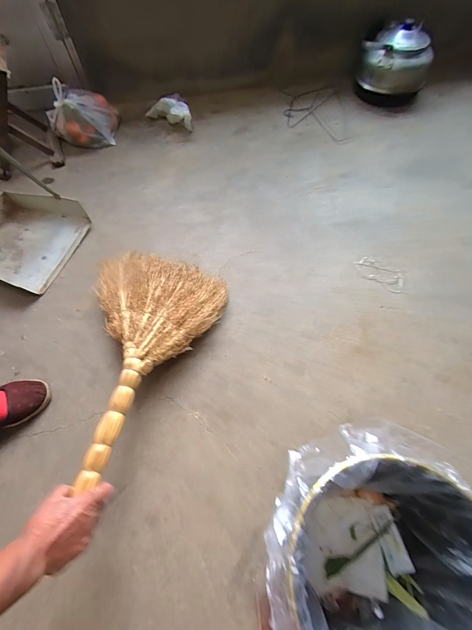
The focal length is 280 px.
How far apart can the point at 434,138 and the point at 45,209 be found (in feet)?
4.274

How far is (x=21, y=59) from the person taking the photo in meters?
1.032

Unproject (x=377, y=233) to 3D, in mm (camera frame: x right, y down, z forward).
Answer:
(407, -235, 817)

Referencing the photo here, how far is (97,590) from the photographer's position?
48.8cm

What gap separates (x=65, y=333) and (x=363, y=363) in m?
0.720

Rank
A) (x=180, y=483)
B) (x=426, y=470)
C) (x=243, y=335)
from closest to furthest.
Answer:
(x=426, y=470), (x=180, y=483), (x=243, y=335)

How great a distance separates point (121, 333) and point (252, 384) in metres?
0.314

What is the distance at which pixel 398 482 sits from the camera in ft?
1.197

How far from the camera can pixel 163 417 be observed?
0.611 metres

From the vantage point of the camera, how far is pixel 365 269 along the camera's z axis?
2.532 feet

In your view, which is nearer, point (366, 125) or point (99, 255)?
point (99, 255)

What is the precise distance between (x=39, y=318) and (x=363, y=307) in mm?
822

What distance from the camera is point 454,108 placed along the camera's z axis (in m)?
1.047

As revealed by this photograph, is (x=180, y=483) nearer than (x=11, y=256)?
Yes

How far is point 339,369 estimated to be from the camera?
64.1cm

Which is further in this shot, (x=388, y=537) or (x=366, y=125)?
(x=366, y=125)

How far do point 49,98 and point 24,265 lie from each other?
2.501ft

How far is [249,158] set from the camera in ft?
3.258

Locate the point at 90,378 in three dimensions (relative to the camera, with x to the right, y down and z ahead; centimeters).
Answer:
(-33.6, 14.7, 65.8)

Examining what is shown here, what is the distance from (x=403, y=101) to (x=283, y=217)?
2.248 feet

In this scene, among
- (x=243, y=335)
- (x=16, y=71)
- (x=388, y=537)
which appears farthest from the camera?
(x=16, y=71)

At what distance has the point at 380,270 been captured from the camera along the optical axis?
767 mm

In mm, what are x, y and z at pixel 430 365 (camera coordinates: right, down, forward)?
(439, 114, 637)
